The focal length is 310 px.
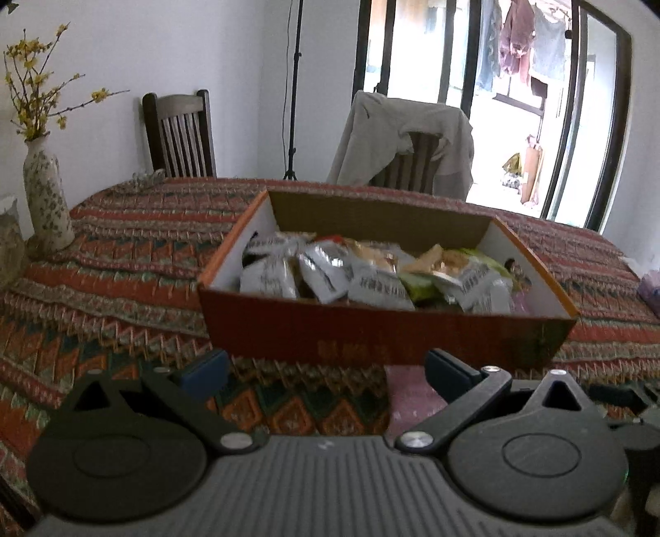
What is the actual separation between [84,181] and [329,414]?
0.720 metres

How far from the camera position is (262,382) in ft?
0.757

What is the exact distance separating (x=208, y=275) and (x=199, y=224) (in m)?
0.273

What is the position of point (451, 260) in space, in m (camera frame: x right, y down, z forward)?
(0.123, -0.015, 0.290)

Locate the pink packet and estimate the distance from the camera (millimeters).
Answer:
(406, 393), 207 millimeters

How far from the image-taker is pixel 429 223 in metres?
0.412

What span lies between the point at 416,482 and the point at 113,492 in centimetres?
5.6

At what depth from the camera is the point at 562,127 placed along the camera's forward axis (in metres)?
1.661

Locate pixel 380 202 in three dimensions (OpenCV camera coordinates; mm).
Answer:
(71, -97, 401)

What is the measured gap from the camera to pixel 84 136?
48.4 centimetres

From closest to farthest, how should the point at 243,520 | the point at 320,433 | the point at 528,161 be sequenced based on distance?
the point at 243,520
the point at 320,433
the point at 528,161

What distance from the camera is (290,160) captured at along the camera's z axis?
1.719 m

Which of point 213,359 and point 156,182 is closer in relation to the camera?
point 213,359

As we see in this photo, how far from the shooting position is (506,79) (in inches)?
102.66

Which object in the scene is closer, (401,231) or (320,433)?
(320,433)

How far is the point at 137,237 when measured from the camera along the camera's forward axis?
1.354 feet

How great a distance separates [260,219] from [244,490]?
1.115 feet

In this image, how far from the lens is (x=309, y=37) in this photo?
1.454 meters
